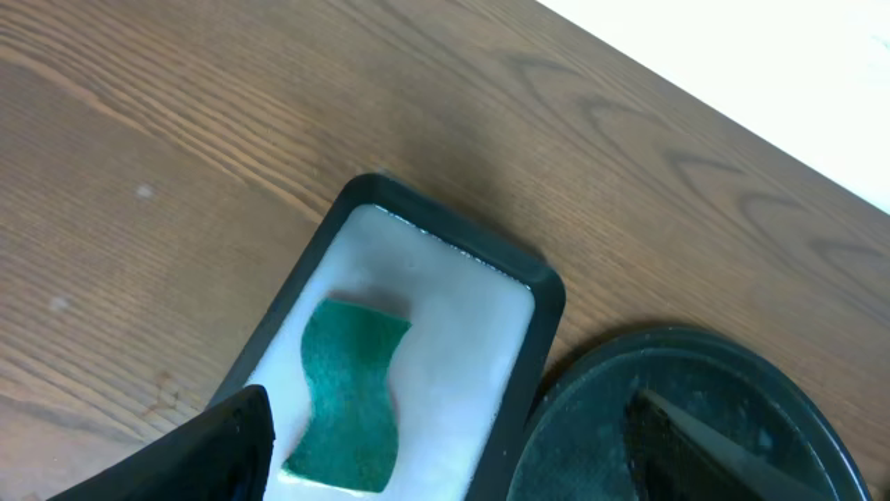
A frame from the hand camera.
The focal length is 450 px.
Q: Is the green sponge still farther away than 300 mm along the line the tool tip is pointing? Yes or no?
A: no
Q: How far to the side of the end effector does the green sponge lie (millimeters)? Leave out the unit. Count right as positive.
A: -66
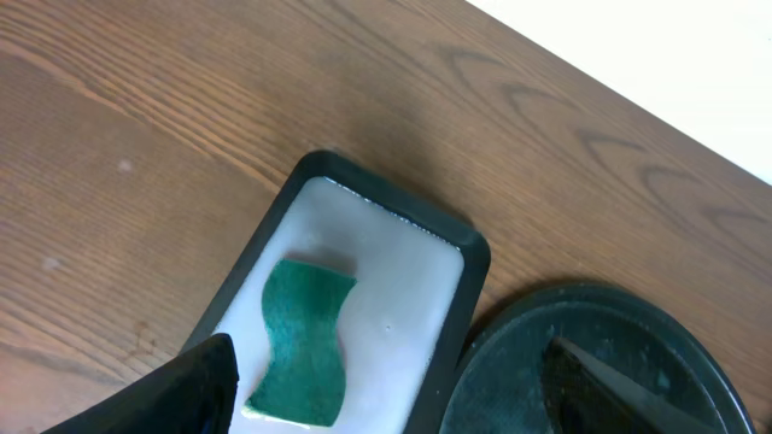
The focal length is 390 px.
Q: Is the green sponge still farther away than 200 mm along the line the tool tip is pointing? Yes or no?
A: no
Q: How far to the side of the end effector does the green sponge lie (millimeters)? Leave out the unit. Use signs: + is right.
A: -64
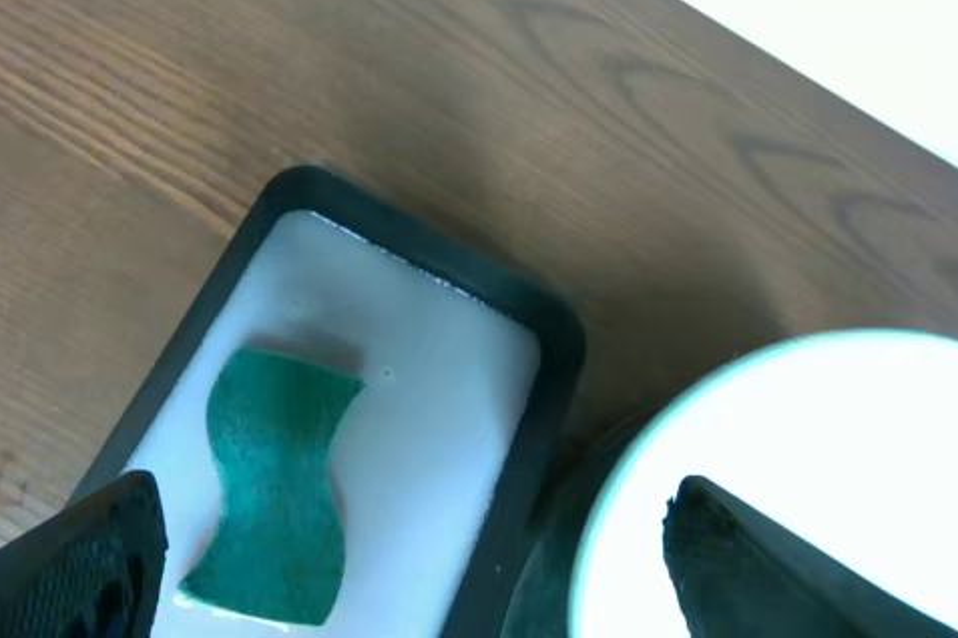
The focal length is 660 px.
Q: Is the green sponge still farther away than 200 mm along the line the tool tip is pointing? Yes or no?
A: no
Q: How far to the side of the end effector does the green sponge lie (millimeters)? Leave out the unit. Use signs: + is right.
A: -64
